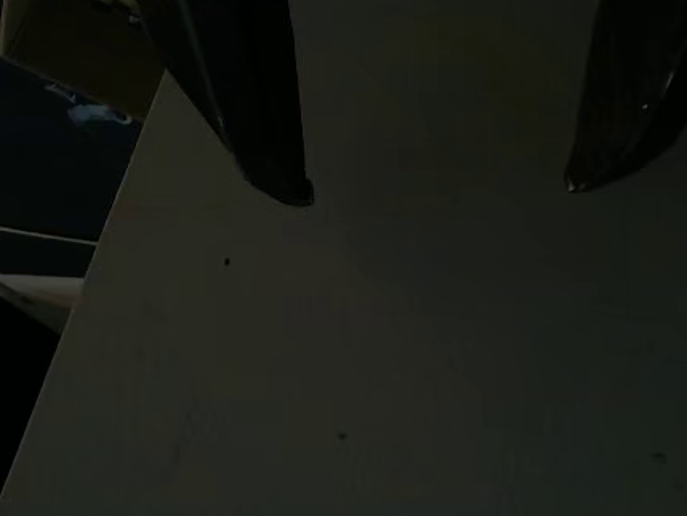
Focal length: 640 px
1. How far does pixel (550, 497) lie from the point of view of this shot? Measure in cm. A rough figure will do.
Around 10 cm
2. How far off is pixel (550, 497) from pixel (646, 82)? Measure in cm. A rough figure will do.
Around 7 cm
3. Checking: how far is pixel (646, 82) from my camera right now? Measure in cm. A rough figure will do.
Around 8 cm
